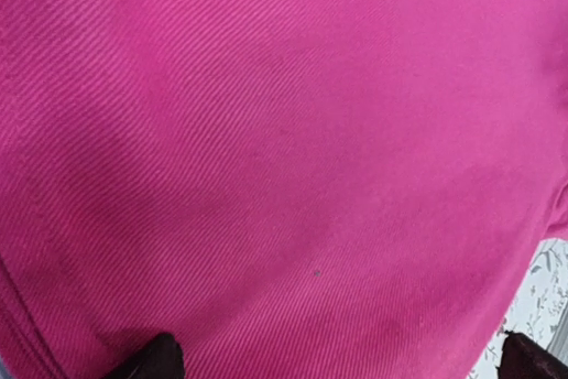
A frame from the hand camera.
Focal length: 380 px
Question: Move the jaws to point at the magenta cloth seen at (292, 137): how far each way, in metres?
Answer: left 0.016 m, up 0.044 m

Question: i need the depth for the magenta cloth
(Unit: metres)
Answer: approx. 0.122 m

